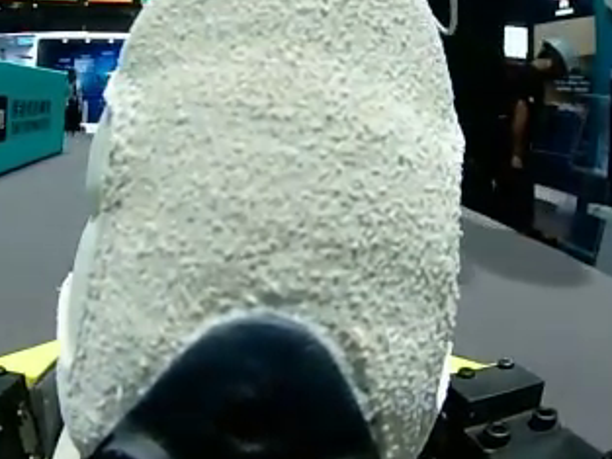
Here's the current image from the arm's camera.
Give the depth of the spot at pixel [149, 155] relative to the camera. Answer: around 0.050 m
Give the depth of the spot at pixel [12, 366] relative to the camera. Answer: around 0.071 m
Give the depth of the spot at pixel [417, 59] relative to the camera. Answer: around 0.057 m
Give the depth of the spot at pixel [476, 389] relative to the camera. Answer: around 0.075 m
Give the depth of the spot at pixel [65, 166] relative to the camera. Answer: around 0.501 m
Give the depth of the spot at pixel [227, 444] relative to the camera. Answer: around 0.046 m
